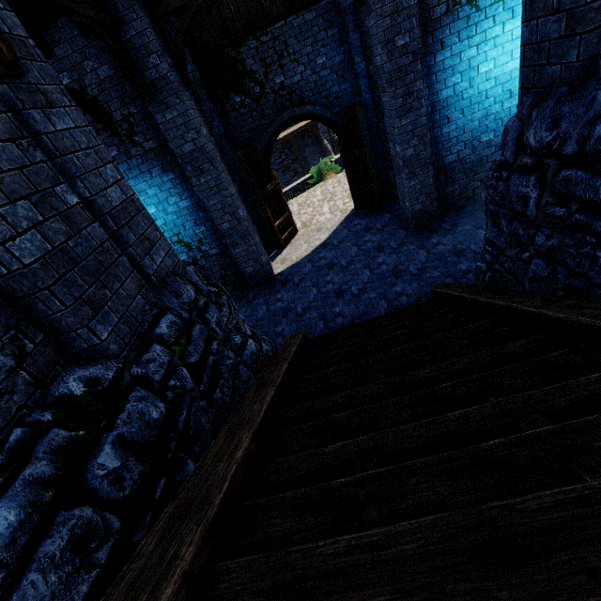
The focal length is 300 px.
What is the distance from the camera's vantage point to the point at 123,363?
2549 millimetres

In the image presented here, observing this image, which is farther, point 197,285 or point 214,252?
point 214,252

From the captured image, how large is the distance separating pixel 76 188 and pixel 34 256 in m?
1.02

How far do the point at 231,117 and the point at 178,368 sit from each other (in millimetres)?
9598

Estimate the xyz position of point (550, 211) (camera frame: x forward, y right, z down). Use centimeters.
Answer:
(294, 245, -87)

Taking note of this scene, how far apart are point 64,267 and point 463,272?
275 inches

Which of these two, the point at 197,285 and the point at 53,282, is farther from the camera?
the point at 197,285

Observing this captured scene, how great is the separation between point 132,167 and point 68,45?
2.47 meters

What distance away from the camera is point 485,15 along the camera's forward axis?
21.3 ft

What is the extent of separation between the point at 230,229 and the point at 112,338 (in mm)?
6402

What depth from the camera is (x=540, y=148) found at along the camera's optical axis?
2.89 meters

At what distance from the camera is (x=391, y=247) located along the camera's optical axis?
8578mm

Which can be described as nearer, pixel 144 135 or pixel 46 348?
pixel 46 348

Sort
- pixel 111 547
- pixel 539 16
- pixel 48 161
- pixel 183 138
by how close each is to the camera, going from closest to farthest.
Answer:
pixel 111 547
pixel 48 161
pixel 539 16
pixel 183 138

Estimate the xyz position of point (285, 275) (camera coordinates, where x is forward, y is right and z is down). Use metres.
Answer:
(9.54, -0.49, -0.79)

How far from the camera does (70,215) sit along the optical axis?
2529mm

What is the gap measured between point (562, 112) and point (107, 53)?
8300mm

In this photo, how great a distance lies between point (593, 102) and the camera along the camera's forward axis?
2.47m

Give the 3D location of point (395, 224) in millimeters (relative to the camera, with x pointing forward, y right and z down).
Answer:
(9531, 3023, -2398)

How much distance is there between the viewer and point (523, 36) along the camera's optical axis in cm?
298

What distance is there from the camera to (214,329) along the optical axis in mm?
3697

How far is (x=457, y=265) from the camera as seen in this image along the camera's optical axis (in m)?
6.94

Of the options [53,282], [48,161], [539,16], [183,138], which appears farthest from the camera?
[183,138]
